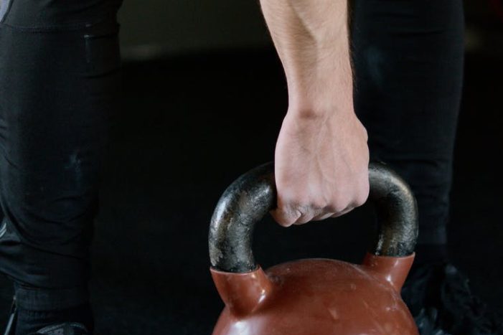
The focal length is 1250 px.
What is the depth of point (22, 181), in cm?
125.7
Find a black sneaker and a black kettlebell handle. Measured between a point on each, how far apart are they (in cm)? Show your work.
Black sneaker: at (464, 330), depth ≈ 136.5 cm
Black kettlebell handle: at (265, 199), depth ≈ 114.1 cm
Offset across the image ≈ 25.9 cm
Depth offset = 136.5 - 114.1 = 22.4 cm
Straight-line distance = sqrt(offset across the image^2 + depth offset^2) = sqrt(25.9^2 + 22.4^2) = 34.2 cm
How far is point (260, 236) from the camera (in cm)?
179.0
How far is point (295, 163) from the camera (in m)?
1.127
